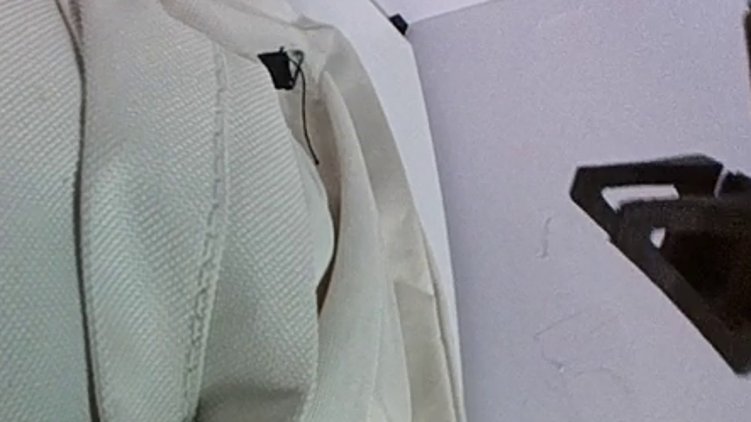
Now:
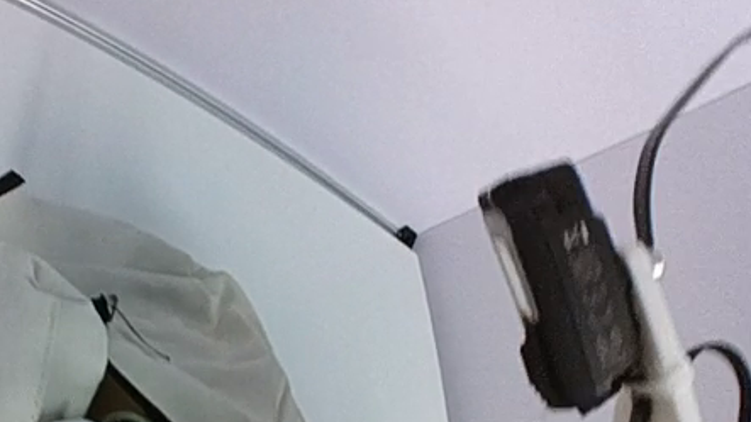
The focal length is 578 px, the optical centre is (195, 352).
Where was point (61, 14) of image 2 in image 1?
out of view
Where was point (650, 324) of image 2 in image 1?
moved
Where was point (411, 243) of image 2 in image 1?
[403, 32]
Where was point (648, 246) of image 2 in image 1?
moved
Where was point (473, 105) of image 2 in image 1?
out of view
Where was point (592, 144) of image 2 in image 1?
out of view
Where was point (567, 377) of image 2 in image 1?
on the gripper
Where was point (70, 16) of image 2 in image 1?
out of view
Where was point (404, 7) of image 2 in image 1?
out of view
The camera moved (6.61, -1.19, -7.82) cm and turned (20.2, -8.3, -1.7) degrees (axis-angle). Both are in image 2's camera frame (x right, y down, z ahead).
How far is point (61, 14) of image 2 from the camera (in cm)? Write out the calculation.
In image 1: out of view, so can't triangulate
Estimated depth ≈ 40.3 cm
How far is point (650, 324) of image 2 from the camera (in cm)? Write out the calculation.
In image 1: it moved, so can't triangulate
Estimated depth ≈ 9.6 cm
